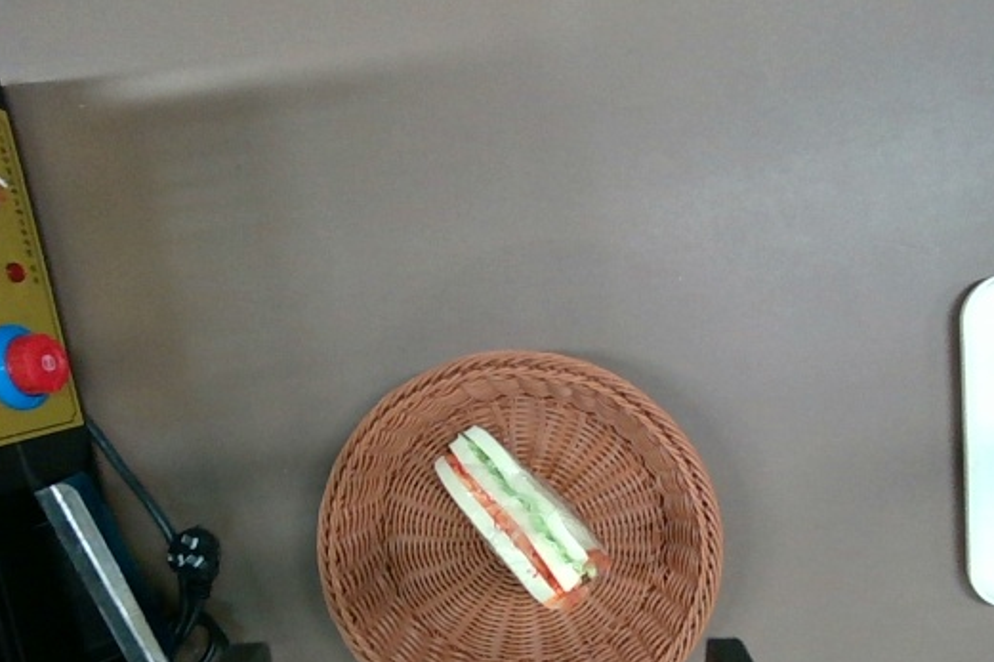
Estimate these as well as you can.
Given the round reddish-brown basket and the sandwich, the farther one from the lens is the round reddish-brown basket.
The width of the red button is 4.4 centimetres.
The estimated depth of the red button from the camera is 49.5 centimetres.
